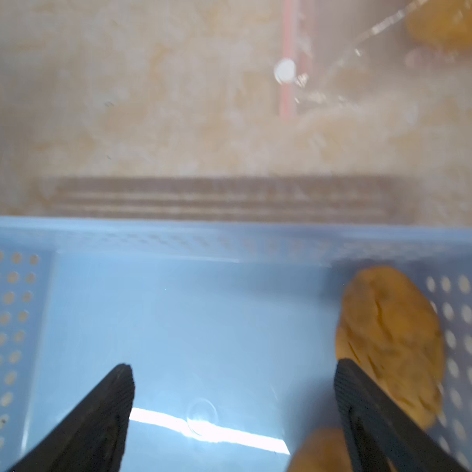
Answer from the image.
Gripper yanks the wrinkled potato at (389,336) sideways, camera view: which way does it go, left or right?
left

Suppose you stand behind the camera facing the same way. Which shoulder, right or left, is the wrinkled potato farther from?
left

